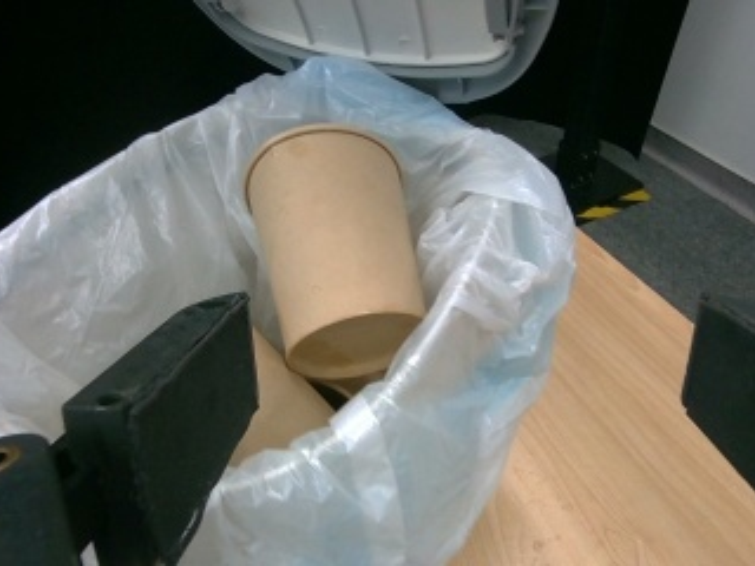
In the real world, how wide is the top cup? No need to be exact.
Answer:
5 centimeters
I'm curious how long the top cup is. No need to be exact.
Answer:
10 centimeters
How far does the top cup lie from the point of view of this shot? No need to be exact.
Answer:
18 centimeters
